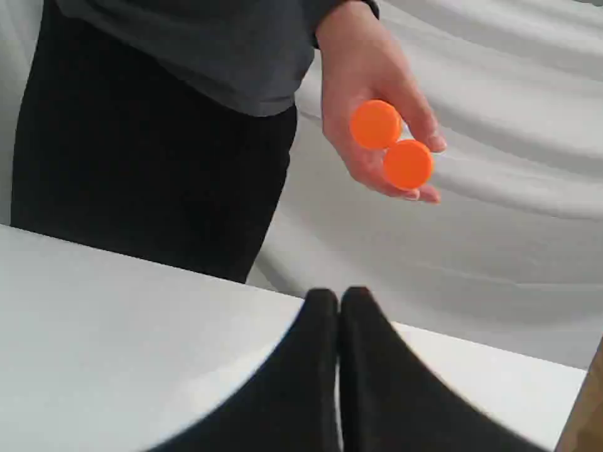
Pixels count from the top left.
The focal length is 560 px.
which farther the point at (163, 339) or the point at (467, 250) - the point at (467, 250)
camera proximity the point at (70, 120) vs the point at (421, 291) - the point at (70, 120)
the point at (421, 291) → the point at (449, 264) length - 0.3ft
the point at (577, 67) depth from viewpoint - 4.0ft
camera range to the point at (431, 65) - 3.9ft
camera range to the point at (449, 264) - 4.3ft
